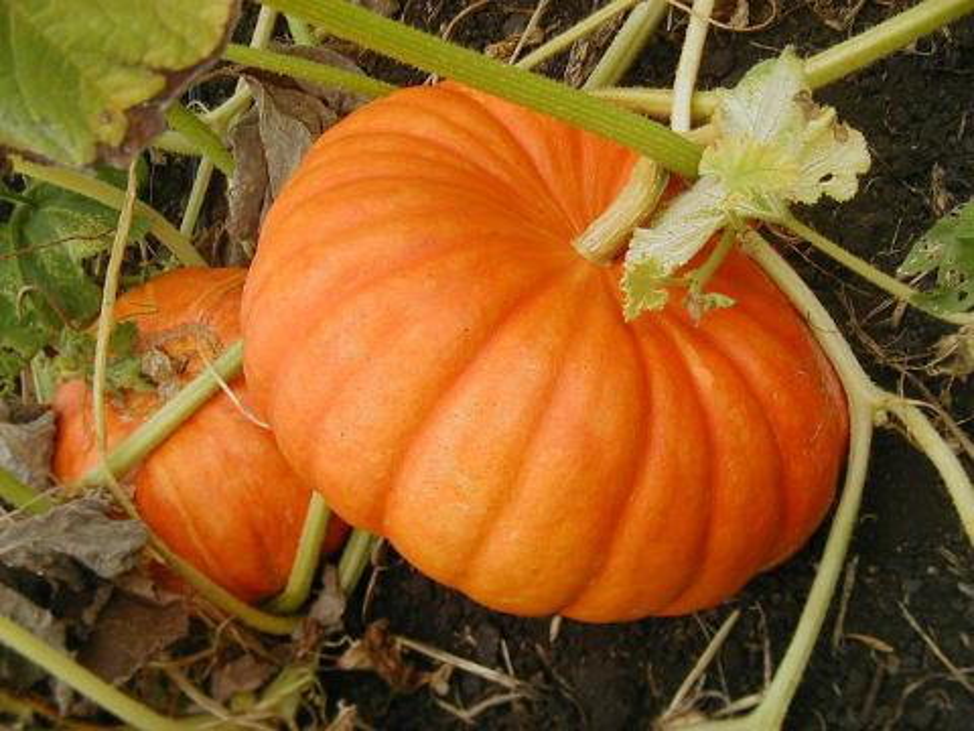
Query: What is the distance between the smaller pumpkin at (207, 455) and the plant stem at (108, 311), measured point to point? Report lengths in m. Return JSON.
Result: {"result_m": 0.100}
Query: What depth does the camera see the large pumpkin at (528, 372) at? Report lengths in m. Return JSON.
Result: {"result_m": 1.030}
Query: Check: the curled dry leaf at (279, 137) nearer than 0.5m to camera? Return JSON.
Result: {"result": false}
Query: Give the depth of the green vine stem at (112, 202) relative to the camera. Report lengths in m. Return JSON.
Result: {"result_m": 1.213}
